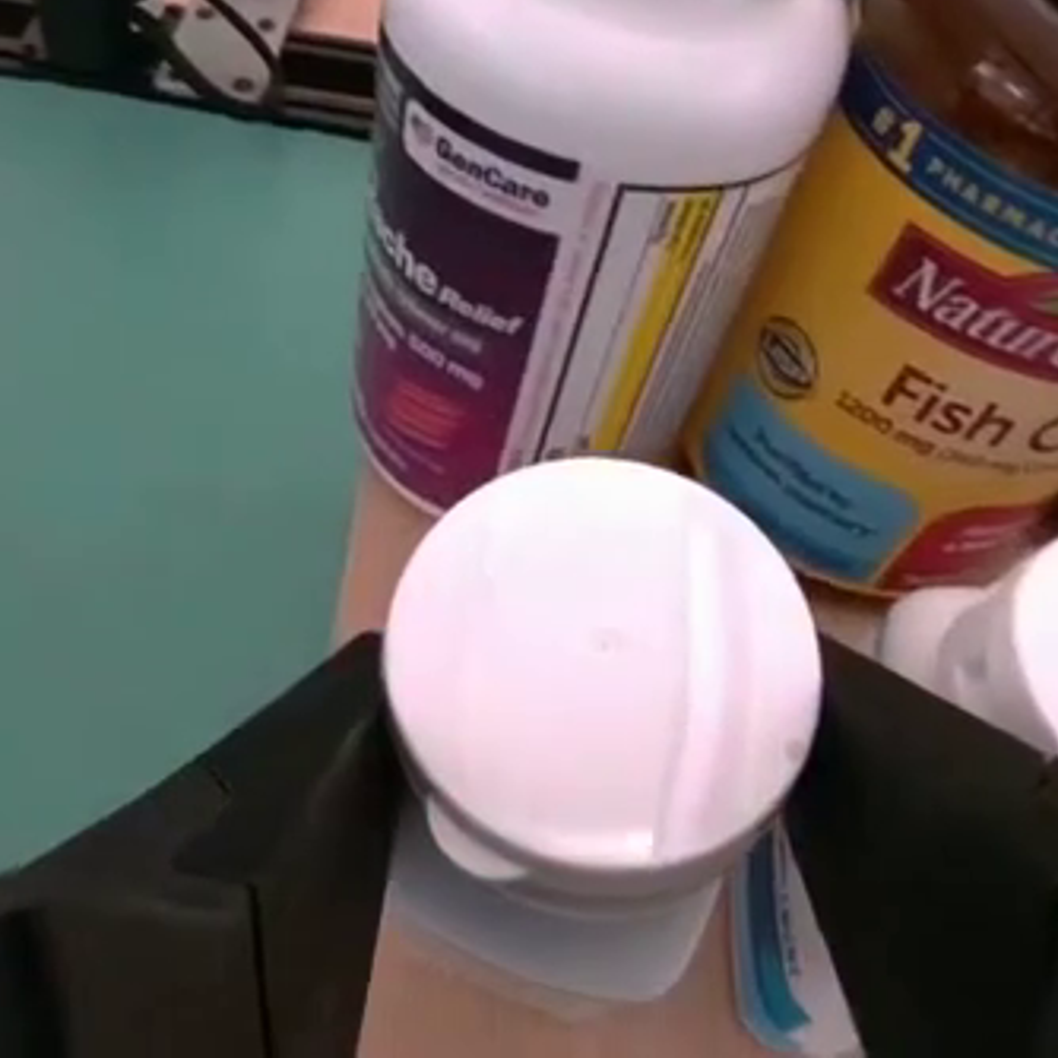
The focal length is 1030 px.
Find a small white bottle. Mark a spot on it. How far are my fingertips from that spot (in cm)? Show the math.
Where the fingertips would meet: at (579, 664), depth ≈ 10.9 cm
Small white bottle: at (612, 45), depth ≈ 12.0 cm
Ahead = object depth - fingertip depth = 12.0 - 10.9 = 1.1 cm
Right of the fingertips ≈ 0.5 cm
Down from the fingertips ≈ -7.1 cm
Distance = √(ahead² + right² + down²) = √(1.1² + 0.5² + (-7.1)²) = 7.2 cm
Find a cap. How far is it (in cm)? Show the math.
Location: (597, 631)
Edges: (535, 466), (671, 875)
Size in pixels = √((671 - 535)² + (875 - 466)²) = 431 px
True size ≈ 3.9 cm
Distance from the camera = focal length × true size / size in pixels = 1030 × 3.9 / 431 = 9.3 cm
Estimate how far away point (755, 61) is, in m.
0.12
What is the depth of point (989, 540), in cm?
17.3
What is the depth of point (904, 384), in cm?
15.1
